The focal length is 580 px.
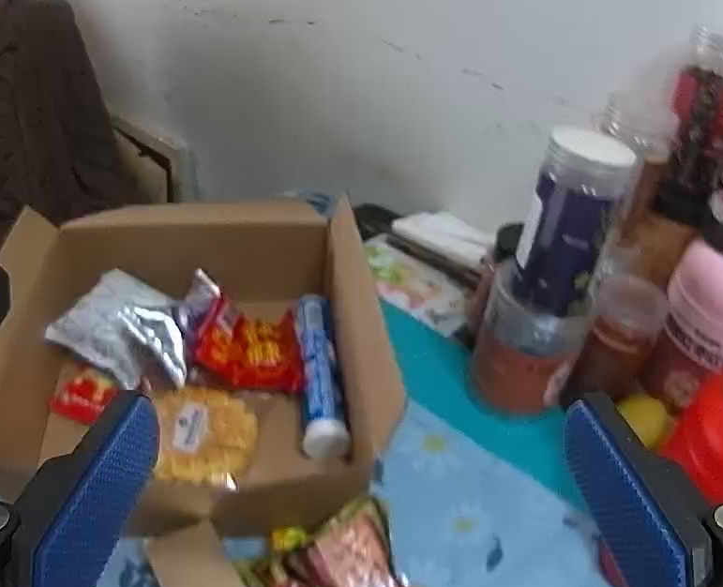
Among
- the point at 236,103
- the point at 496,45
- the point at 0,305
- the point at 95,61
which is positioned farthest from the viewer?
the point at 95,61

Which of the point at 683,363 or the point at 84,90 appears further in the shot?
the point at 84,90

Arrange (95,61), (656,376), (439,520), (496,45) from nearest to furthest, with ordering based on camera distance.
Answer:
(439,520) → (656,376) → (496,45) → (95,61)

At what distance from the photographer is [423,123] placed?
2.073 feet

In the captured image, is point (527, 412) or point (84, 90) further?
point (84, 90)

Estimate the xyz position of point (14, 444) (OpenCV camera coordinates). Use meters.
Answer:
(-0.226, 0.104, 0.322)

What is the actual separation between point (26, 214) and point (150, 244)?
0.359 feet

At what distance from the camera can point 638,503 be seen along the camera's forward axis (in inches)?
3.19

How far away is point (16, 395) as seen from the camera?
335mm

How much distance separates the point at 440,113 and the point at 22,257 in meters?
0.448

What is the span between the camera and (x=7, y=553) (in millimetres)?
67

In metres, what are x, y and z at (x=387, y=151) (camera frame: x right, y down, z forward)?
(0.032, -0.172, 0.686)

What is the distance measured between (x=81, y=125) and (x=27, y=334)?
0.649 m

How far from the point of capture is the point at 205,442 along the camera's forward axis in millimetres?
366

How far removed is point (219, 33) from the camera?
799 millimetres

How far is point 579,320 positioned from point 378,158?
39.1 cm

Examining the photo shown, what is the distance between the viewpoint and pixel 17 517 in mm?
73

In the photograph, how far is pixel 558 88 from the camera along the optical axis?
50.5 cm

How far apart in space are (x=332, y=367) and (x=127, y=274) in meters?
0.187

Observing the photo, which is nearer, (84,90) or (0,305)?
(0,305)

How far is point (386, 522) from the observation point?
304 mm

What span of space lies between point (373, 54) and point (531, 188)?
0.243 meters

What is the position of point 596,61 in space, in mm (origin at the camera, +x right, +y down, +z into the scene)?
(217, -209, 467)
